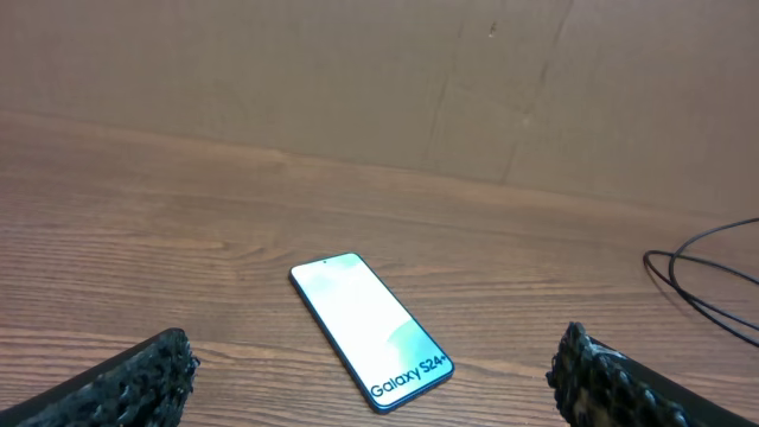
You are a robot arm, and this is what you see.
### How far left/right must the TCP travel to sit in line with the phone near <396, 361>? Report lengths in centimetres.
Centering the tool tip on the phone near <396, 361> calls for a sideways translation of 1.3 centimetres to the right.

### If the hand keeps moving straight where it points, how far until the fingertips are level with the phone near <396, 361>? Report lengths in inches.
Only counting the approach direction, the phone near <396, 361> is forward of the fingertip plane by 5.6 inches.

